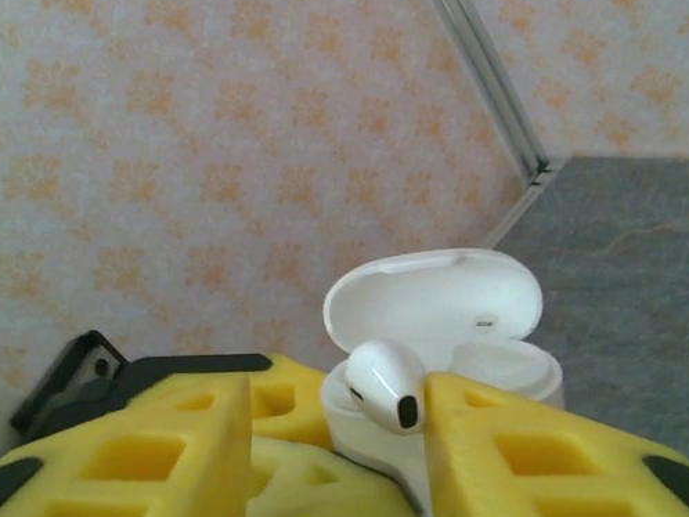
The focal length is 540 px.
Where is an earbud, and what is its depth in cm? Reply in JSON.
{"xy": [382, 372], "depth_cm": 9.3}
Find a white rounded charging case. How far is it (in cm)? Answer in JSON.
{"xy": [462, 307], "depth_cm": 11.5}
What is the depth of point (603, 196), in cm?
67.2
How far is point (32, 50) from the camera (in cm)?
51.0
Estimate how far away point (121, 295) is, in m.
0.569
